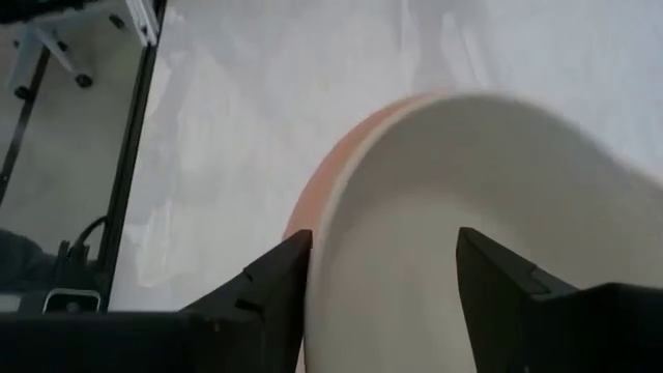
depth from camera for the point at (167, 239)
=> 0.316 metres
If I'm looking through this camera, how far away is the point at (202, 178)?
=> 0.332 metres
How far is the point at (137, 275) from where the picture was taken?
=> 0.309 metres
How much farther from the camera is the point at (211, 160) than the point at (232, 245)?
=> 0.048 metres
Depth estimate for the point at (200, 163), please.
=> 0.341 metres
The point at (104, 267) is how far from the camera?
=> 0.312 metres
